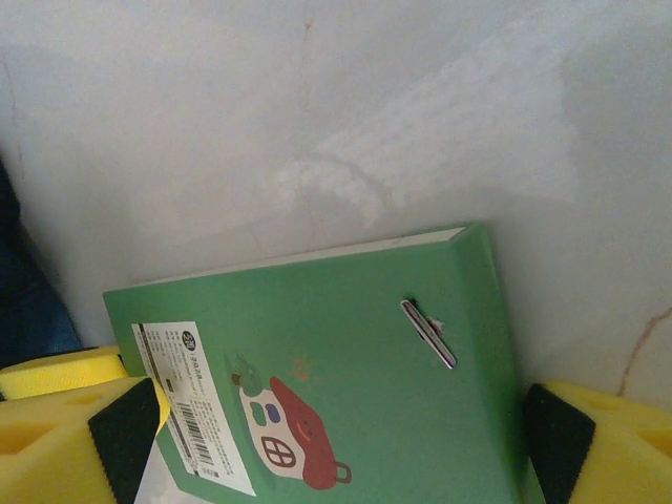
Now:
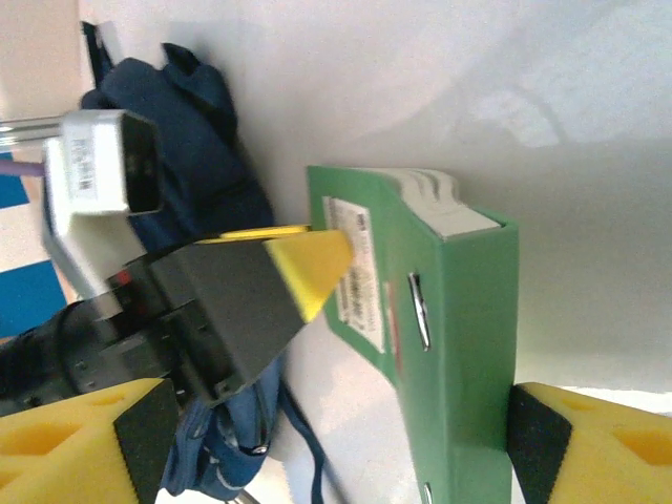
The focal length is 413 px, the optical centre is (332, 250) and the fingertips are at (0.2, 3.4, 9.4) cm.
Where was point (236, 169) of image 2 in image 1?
[20, 273]
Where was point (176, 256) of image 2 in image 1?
out of view
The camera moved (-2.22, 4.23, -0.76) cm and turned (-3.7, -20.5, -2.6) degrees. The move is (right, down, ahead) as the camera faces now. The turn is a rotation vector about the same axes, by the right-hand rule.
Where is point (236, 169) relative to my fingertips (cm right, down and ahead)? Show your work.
Match in image 1: (20, 273)
Lens distortion: small
Corrected for the turn = (20, 273) rotated by (3.7, 20.5, 2.6) degrees = (209, 236)
Shift in y = 236 - 169 = 67 px
Pixels from centre = 236 - 250 = -14 px
Depth = (focal length * move down - pixels from centre * move ahead) / shift = (413 * 4.23 - (-14) * (-0.76)) / 67 = (1746.99 - 10.64) / 67 = 1736.35 / 67 = 25.9 cm
Right of the camera = (x - centre x) * depth / focal length = (236 - 332) * 25.9 / 413 = -6.0 cm
Down from the camera = (y - centre y) * depth / focal length = (169 - 250) * 25.9 / 413 = -5.1 cm
Offset = (right, down, depth) - fingertips = (-6.0, -5.1, 25.9) - (0.2, 3.4, 9.4) = (-6.2, -8.5, 16.5) cm
If I closed now, would that point be between the fingertips? no
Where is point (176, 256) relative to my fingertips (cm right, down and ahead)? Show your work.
Match in image 1: out of view, so can't triangulate
Depth by eye ~ 15.3 cm
Right of the camera = (x - centre x) * depth / focal length = (176 - 332) * 15.3 / 413 = -5.8 cm
Down from the camera = (y - centre y) * depth / focal length = (256 - 250) * 15.3 / 413 = 0.2 cm
Offset = (right, down, depth) - fingertips = (-5.8, 0.2, 15.3) - (0.2, 3.4, 9.4) = (-6.0, -3.2, 5.9) cm
If I closed now, would that point be between the fingertips? no
